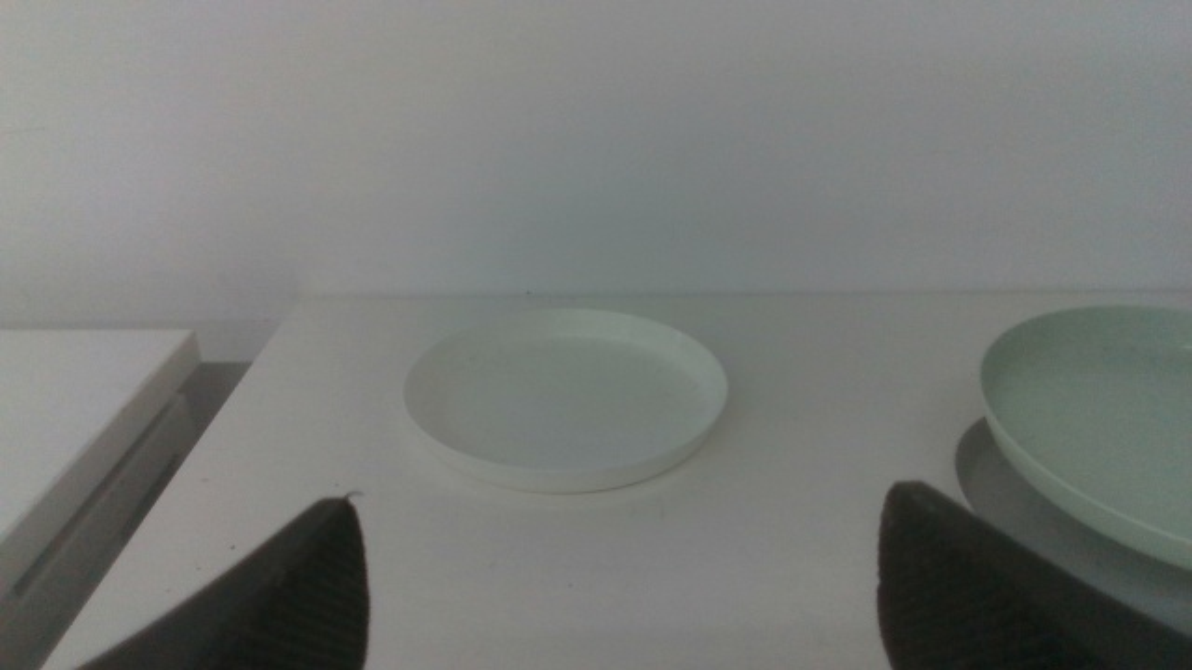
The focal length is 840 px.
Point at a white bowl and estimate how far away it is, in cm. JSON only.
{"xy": [567, 395], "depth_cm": 50.2}
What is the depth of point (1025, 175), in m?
0.608
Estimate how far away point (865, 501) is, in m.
0.417
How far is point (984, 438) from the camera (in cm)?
45.4
